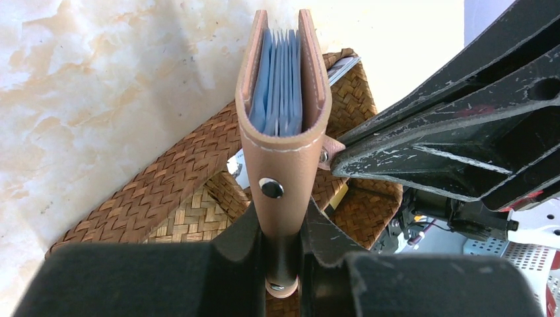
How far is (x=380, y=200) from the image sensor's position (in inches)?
13.04

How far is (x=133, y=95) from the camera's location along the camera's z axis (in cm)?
20.3

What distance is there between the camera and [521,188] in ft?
0.420

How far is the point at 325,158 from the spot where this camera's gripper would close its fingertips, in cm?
3.3

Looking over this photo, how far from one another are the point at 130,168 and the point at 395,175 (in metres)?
0.182

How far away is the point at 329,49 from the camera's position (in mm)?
324

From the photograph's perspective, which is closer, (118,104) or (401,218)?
(118,104)

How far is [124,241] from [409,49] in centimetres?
45.2

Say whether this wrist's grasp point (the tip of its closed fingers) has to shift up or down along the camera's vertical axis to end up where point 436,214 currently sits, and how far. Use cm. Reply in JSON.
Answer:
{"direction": "down", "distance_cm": 7.2}

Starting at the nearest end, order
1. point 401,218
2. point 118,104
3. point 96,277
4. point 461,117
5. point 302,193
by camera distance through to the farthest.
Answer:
point 96,277
point 302,193
point 461,117
point 118,104
point 401,218

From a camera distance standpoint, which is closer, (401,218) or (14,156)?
(14,156)

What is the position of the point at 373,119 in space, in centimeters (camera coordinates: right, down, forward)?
(3.9, -1.7, 12.6)

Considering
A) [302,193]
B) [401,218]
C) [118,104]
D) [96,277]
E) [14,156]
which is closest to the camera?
[96,277]

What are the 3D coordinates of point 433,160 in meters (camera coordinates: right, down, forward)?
(0.070, 0.001, 0.134)

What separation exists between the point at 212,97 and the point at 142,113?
0.057m

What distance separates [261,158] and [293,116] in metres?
0.017

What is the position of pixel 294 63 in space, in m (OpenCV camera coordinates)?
(0.003, -0.030, 0.090)

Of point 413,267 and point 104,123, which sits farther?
point 104,123

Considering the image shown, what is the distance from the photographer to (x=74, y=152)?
0.186 meters

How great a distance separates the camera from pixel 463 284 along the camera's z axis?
0.031 meters

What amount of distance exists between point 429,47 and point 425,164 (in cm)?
43.0

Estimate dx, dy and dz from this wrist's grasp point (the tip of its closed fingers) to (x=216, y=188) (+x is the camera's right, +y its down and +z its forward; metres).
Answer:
(-0.054, 0.005, 0.080)

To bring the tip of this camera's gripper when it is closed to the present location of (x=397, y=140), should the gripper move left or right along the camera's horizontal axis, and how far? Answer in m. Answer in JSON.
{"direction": "right", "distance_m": 0.046}

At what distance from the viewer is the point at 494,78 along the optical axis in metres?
0.113

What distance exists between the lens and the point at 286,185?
7.1 centimetres

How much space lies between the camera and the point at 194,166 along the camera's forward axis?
7.20 inches

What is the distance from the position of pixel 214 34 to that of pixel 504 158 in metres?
0.216
